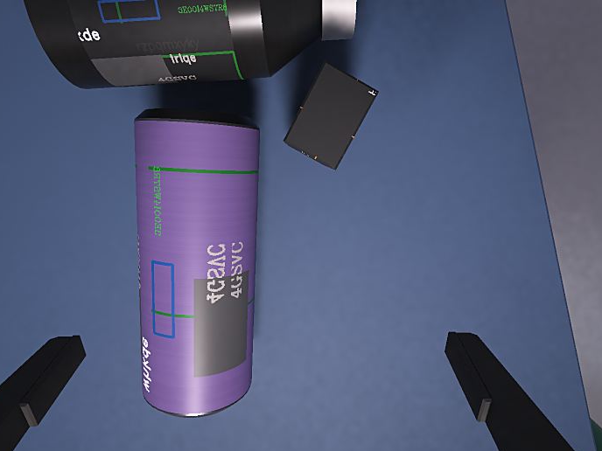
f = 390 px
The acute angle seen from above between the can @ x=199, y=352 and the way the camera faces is 4 deg.
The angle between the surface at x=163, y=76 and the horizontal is 76 deg.
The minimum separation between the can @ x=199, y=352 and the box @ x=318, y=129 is 1.2 cm.
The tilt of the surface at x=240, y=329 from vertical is 33 deg.
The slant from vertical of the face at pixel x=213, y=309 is 62 deg.
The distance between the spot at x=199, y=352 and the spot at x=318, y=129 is 10.5 cm.
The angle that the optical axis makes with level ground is 80 deg.
